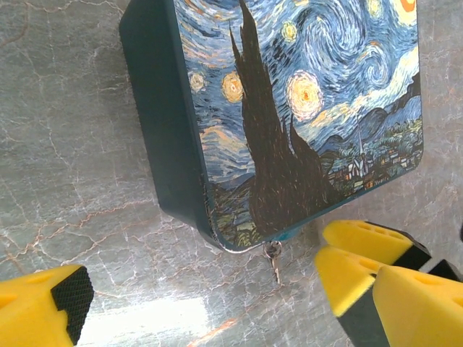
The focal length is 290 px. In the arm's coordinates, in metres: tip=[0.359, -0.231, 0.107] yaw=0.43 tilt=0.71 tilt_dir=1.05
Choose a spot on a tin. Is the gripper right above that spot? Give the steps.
Tin: pixel (289, 108)
Where the gripper would land: (143, 225)
Error right in the picture ≈ 0.045 m
Error up in the picture ≈ 0.062 m
Picture right, in the arm's axes = (cos(yaw), sin(yaw)) = (cos(0.43), sin(0.43)) = (0.909, 0.417)
Picture up, in the arm's axes = (-sin(yaw), cos(yaw)) = (-0.417, 0.909)
Move = error right · picture right + error up · picture up = 0.045 · (0.909, 0.417) + 0.062 · (-0.417, 0.909) = (0.015, 0.075) m
Target = tip + move = (0.359, -0.231) + (0.015, 0.075) = (0.374, -0.156) m
Length of the move = √(0.015² + 0.075²) = 0.076 m
Lined up (within 0.02 m)? 0.076 ≥ 0.02, so no
